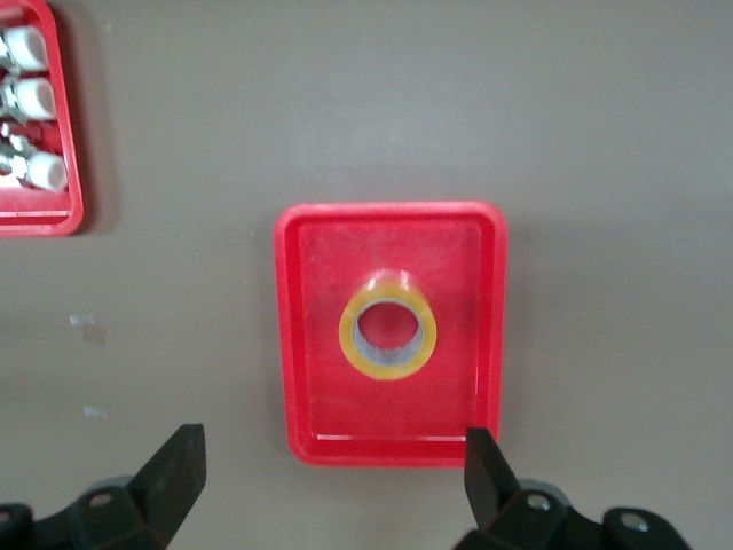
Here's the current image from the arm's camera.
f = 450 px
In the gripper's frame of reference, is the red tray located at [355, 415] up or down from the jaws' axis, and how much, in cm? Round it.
Down by 17cm.
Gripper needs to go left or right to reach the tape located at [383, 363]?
Right.
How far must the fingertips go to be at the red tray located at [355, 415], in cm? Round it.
Roughly 43cm.
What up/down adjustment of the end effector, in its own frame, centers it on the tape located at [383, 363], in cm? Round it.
Down by 8cm.
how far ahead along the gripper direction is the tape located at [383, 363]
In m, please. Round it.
Roughly 0.34m.
